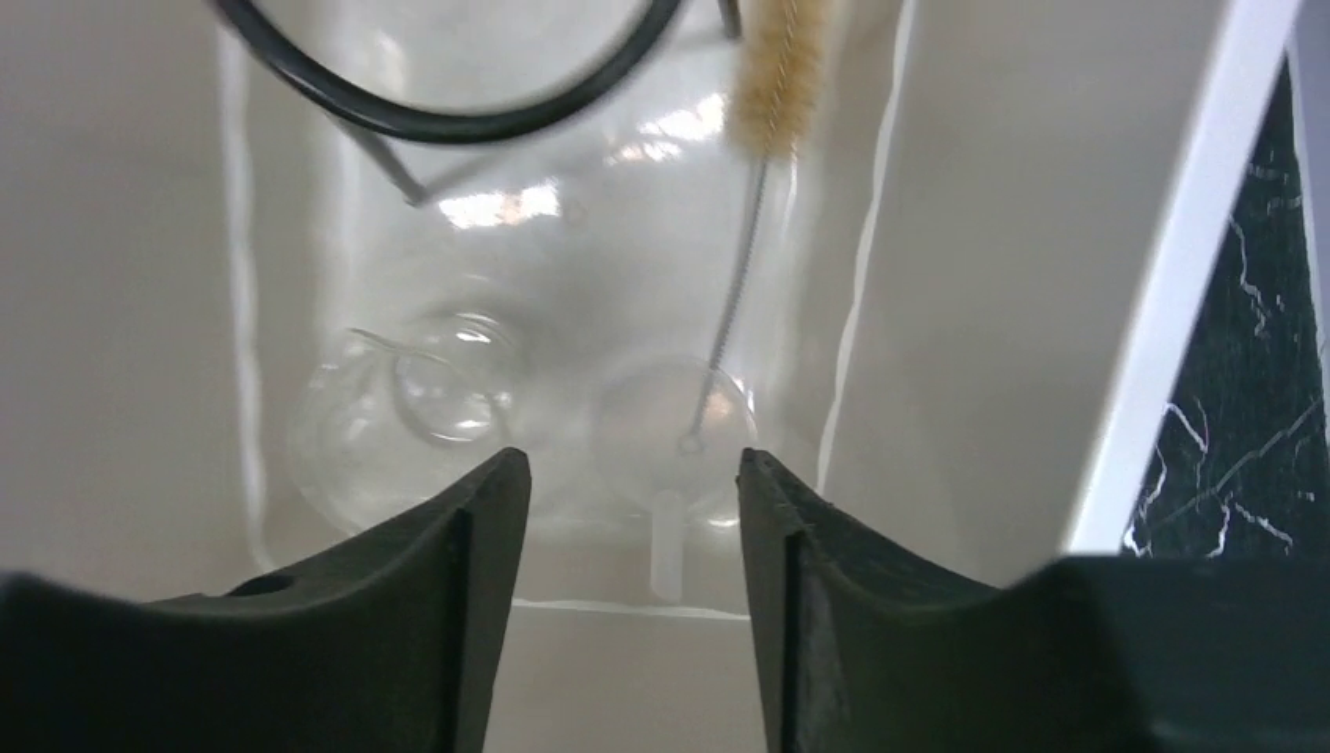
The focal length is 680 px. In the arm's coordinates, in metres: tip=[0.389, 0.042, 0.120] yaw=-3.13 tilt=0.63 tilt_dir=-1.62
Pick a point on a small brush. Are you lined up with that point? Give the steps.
Small brush: at (774, 105)
Going straight down, the gripper lands at: (628, 362)
Gap right in the picture: about 0.050 m
Gap up in the picture: about 0.087 m
Picture right, in the arm's axes = (cos(yaw), sin(yaw)) = (cos(-3.13), sin(-3.13)) = (-1.000, -0.012)
Picture up, in the arm's axes = (-sin(yaw), cos(yaw)) = (0.012, -1.000)
Move = gap right * picture right + gap up * picture up = 0.050 * (-1.000, -0.012) + 0.087 * (0.012, -1.000) = (-0.049, -0.088) m
New position = tip + move = (0.389, 0.042) + (-0.049, -0.088) = (0.340, -0.046) m
Distance to move = sqrt((-0.049)^2 + (-0.088)^2) = 0.101 m
Lined up (within 0.02 m)? 0.101 >= 0.02, so no
